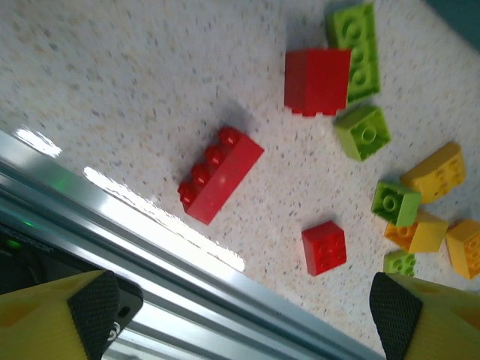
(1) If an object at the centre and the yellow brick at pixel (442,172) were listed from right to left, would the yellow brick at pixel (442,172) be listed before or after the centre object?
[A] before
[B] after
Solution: A
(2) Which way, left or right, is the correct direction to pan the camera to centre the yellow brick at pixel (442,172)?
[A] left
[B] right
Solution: B
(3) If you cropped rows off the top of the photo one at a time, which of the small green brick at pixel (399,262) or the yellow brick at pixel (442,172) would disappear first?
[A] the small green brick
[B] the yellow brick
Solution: B
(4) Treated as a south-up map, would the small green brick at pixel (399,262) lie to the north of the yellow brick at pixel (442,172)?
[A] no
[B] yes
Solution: B
